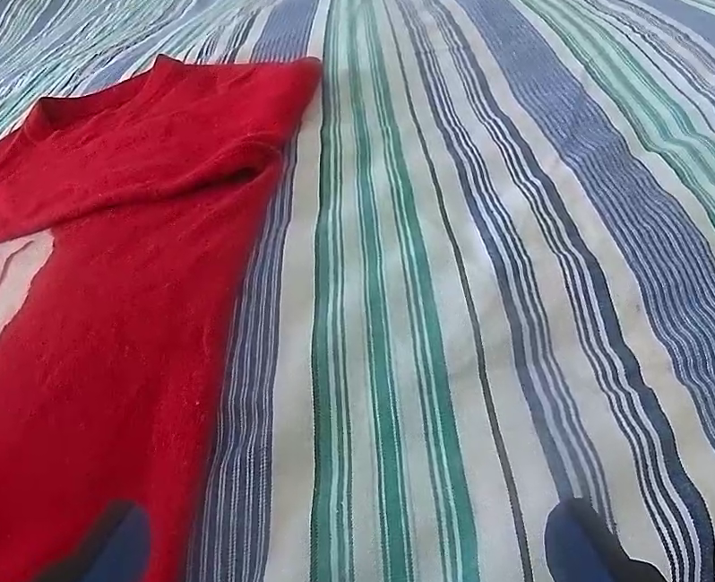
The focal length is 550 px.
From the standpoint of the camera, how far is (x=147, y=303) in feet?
0.759

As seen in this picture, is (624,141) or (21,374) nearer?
(21,374)

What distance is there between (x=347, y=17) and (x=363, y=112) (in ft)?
0.778

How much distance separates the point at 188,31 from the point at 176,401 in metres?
0.581

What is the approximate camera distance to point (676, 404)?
0.169m

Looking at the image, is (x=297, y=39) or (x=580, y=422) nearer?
(x=580, y=422)

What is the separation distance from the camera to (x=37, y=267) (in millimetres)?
273

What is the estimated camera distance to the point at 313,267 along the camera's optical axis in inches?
9.62

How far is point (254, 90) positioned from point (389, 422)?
27.7 cm

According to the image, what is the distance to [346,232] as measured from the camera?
260 mm

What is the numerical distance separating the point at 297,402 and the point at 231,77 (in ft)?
1.057

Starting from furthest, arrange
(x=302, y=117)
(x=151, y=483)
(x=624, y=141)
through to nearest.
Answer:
(x=302, y=117), (x=624, y=141), (x=151, y=483)

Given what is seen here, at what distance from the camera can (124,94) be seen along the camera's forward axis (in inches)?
17.62

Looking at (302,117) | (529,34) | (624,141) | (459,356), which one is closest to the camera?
(459,356)

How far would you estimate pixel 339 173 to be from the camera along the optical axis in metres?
0.301

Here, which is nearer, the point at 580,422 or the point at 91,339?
the point at 580,422

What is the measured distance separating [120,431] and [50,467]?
32mm

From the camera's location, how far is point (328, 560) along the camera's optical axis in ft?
0.488

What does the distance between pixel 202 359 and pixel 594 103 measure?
29.6 centimetres

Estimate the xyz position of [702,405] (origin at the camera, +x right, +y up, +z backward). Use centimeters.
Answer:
(12.4, -3.7, -16.6)

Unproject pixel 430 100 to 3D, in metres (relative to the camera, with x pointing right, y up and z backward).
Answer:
(0.049, 0.129, -0.356)

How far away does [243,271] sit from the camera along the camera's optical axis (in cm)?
24.7

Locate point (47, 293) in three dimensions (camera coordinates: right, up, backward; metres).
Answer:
(-0.159, 0.002, -0.252)
